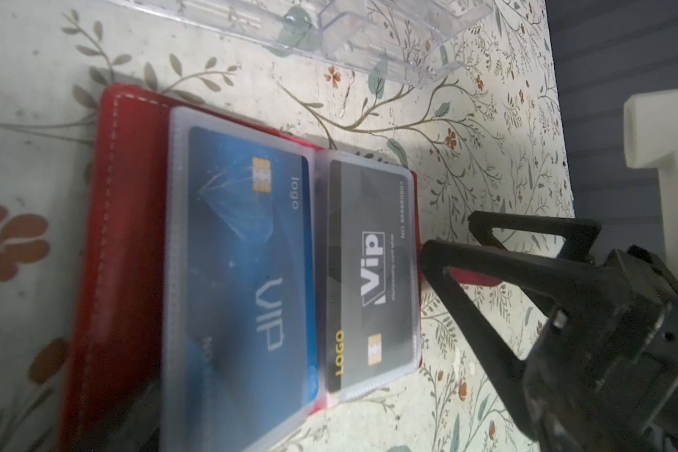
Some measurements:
**Question:** Please give the horizontal and the vertical move that line up the jaws with the red cover at (116, 340). Use a full sentence.
**Answer:** Pointing the fingers straight at the red cover at (116, 340) calls for a shift of 6.3 centimetres to the left and 1.3 centimetres up.

**Question:** Please give the horizontal and the vertical move that line up the jaws with the blue credit card. Use a full sentence.
**Answer:** Pointing the fingers straight at the blue credit card calls for a shift of 3.3 centimetres to the left and 0.7 centimetres up.

